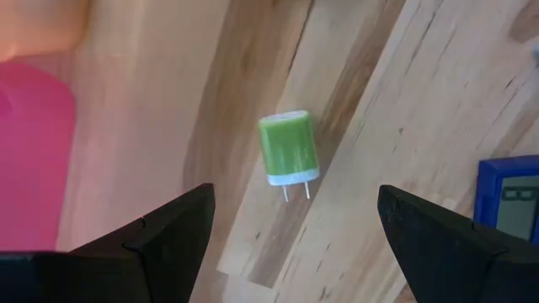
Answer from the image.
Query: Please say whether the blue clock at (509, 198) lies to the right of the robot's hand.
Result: Yes.
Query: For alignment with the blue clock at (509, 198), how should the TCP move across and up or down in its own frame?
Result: Right 13.0 cm, down 2.3 cm.
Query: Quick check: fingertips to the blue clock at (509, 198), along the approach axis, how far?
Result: 4.5 cm.
